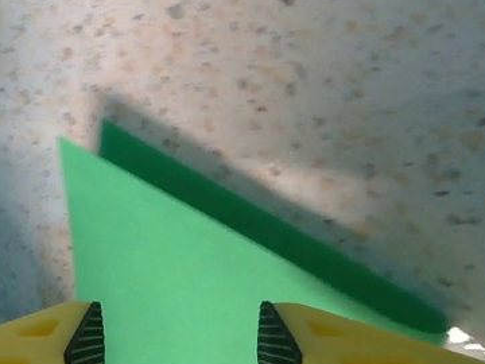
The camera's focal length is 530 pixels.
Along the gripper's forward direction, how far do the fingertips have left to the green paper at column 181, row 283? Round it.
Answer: About 0.04 m
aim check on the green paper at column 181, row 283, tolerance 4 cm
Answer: Yes
